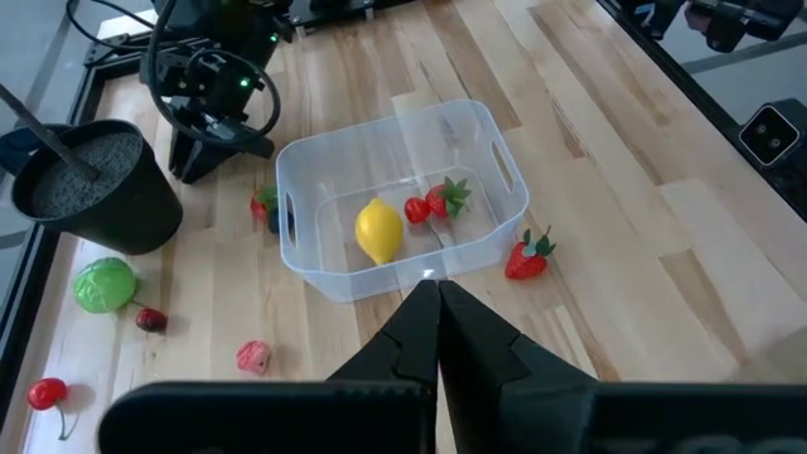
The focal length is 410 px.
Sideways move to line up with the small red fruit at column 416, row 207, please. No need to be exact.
2 mm left
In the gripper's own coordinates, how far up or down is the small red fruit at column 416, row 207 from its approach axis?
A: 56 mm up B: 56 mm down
B
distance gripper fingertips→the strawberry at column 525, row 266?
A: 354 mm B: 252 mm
B
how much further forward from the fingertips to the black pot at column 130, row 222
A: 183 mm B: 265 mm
B
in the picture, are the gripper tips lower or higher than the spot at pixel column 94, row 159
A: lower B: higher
A
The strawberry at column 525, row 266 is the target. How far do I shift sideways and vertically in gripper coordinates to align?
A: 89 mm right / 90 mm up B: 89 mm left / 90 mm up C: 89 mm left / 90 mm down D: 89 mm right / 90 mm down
D
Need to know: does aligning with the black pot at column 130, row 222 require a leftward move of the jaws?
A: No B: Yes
B
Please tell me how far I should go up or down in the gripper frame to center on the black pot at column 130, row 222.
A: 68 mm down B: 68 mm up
A
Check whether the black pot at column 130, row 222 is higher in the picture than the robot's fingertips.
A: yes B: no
A
